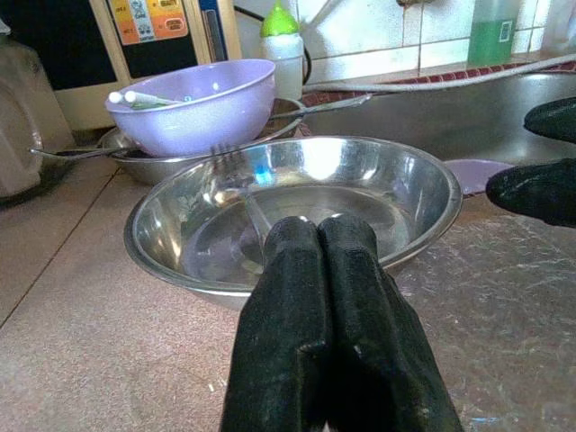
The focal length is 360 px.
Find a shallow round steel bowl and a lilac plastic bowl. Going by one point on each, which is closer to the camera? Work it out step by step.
Shallow round steel bowl: at (191, 234), depth ≈ 21.2 cm
Lilac plastic bowl: at (227, 112), depth ≈ 26.8 cm
Comparison: 21.2 < 26.8
Closer to the camera: shallow round steel bowl
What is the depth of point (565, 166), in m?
0.14
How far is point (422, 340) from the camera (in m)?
0.06
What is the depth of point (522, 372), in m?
0.12
